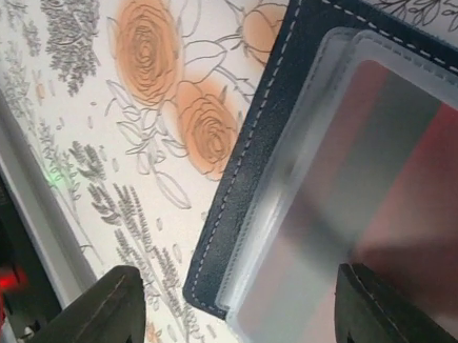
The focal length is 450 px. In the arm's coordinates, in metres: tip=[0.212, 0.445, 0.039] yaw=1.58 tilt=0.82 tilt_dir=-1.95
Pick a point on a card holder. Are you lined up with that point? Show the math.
Card holder: pixel (416, 169)
Spot straight below the gripper: (297, 261)
Offset right in the image ≈ 0.027 m
Offset up in the image ≈ 0.027 m
Image right, in the arm's axes = (cos(yaw), sin(yaw)) = (cos(1.58), sin(1.58)) = (-0.009, 1.000)
Image up, in the arm's axes = (-sin(yaw), cos(yaw)) = (-1.000, -0.009)
Move = offset right × image right + offset up × image up = 0.027 × (-0.009, 1.000) + 0.027 × (-1.000, -0.009) = (-0.027, 0.027) m
Target = tip + move = (0.212, 0.445) + (-0.027, 0.027) = (0.185, 0.472) m
Distance to move = √((-0.027)² + 0.027²) = 0.038 m
Lined up (within 0.02 m)? 0.038 ≥ 0.02, so no
